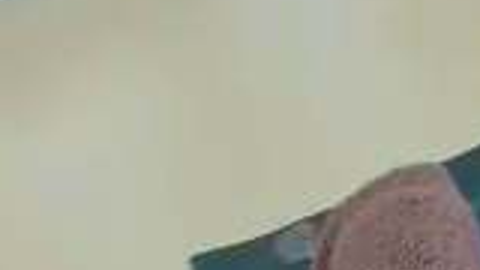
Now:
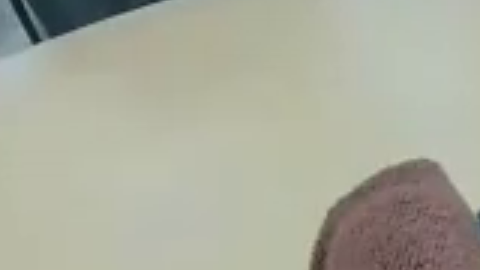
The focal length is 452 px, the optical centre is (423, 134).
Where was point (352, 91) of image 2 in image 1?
[139, 97]
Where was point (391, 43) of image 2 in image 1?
[198, 33]
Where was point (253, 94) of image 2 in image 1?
[50, 105]
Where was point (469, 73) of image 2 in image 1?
[263, 67]
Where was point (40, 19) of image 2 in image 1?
out of view
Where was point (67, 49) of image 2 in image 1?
out of view
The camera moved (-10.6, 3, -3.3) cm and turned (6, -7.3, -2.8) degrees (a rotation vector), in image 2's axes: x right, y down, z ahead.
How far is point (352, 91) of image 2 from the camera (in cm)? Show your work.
Match in image 1: (139, 97)
Lens distortion: too large to triangulate
Depth by eye ≈ 34.8 cm
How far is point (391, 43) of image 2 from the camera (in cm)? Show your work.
Match in image 1: (198, 33)
Lens distortion: too large to triangulate
Depth by eye ≈ 40.9 cm
